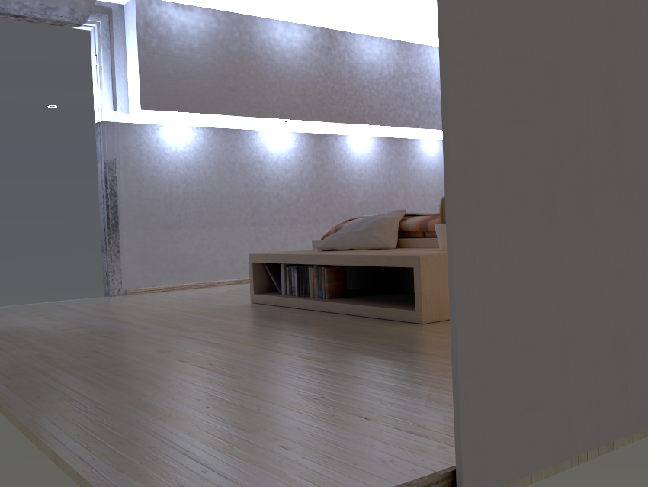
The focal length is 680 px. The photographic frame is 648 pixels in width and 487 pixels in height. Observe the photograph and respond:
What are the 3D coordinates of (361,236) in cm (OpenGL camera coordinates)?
(22, 4, -398)

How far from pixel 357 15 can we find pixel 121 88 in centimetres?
234

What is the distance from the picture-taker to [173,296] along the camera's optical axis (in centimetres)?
484

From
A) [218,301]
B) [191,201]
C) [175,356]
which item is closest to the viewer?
[175,356]

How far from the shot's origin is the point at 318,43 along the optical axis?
5.92m

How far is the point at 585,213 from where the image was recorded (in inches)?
50.8

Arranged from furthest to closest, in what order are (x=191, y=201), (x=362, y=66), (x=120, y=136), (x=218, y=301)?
1. (x=362, y=66)
2. (x=191, y=201)
3. (x=120, y=136)
4. (x=218, y=301)

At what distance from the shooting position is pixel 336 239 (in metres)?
4.03

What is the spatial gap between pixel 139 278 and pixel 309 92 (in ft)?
7.05

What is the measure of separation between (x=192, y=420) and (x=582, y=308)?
916 mm

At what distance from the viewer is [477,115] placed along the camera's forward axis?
43.7 inches

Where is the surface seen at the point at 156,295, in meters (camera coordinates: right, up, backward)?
(-1.23, -0.38, -4.95)

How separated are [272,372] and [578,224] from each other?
45.4 inches

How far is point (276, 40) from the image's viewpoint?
5659mm

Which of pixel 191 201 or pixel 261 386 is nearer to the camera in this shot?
pixel 261 386

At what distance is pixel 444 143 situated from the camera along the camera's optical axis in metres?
1.08

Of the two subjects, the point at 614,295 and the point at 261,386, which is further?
the point at 261,386

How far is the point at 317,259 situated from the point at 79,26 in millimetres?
2778

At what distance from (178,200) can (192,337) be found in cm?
262

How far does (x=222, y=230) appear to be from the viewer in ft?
18.4

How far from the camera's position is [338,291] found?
3734 millimetres

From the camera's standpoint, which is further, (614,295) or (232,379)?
(232,379)

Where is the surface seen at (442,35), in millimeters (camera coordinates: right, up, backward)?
(187, 328, -1070)
